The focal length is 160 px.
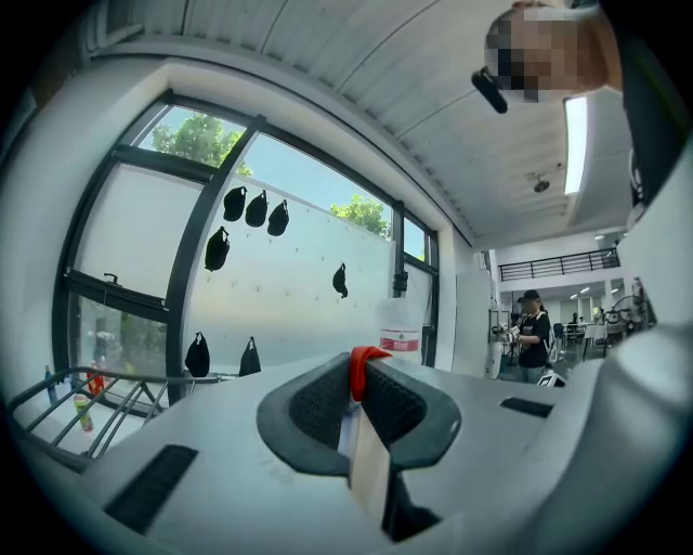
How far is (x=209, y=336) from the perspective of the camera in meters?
0.733

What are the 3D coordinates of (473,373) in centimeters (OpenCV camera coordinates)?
(147.4, 117.2, 151.2)

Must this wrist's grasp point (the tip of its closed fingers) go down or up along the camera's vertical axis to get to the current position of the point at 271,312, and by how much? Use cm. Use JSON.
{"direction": "down", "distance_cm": 18.3}

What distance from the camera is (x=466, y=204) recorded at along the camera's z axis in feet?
6.777

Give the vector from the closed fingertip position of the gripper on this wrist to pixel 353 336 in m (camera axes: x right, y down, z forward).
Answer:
(0.018, 0.463, 1.226)

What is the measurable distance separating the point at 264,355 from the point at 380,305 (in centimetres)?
78.5

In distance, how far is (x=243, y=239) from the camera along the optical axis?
90.5 cm

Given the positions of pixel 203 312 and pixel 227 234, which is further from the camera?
pixel 227 234

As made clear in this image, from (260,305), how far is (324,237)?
684mm

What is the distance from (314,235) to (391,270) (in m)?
0.903

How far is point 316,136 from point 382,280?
1.463 m

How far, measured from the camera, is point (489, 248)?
2671 millimetres

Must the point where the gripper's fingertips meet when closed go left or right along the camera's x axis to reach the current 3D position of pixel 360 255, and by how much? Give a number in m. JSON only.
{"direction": "right", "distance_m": 0.079}

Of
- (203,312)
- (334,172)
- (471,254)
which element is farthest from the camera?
(471,254)

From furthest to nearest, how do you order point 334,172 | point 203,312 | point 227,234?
point 334,172 → point 227,234 → point 203,312

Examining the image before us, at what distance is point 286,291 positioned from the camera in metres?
1.049

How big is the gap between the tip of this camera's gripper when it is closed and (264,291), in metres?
1.015

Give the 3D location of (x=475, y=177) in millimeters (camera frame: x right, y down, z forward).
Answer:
(1546, -1216, 1545)

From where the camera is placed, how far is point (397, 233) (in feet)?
5.830

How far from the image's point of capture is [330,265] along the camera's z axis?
1278 mm

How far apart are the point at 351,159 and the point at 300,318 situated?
4.822ft

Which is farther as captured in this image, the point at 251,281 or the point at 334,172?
the point at 334,172

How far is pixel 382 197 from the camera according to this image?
1752mm

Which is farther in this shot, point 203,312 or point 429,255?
point 429,255

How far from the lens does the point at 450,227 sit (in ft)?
7.323

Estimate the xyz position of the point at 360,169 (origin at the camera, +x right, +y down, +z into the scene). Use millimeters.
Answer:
(96, -1072, 1485)

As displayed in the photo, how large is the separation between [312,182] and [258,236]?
0.672 metres
